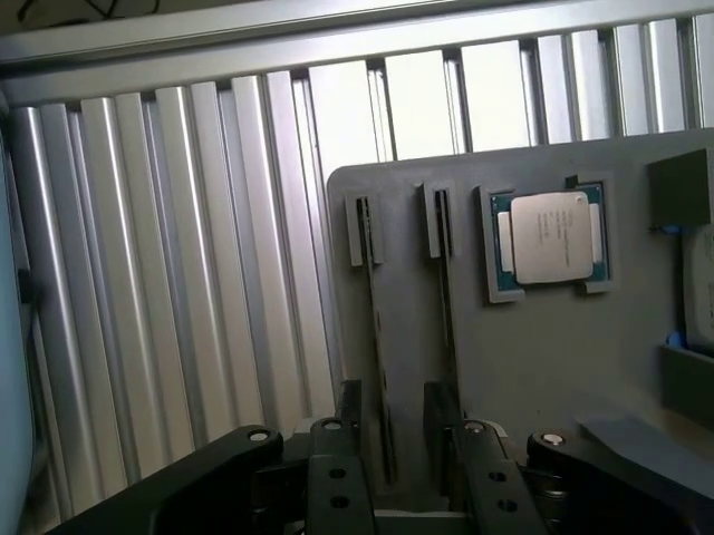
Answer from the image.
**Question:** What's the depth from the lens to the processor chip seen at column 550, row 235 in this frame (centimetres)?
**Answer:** approx. 20.8 centimeters

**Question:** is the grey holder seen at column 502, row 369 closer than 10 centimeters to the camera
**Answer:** no

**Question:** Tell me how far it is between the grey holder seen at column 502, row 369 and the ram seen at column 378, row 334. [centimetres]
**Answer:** approx. 6.7 centimeters

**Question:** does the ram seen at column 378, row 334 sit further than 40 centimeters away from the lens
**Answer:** no

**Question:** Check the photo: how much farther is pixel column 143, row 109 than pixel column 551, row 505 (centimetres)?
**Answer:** approx. 13.9 centimeters

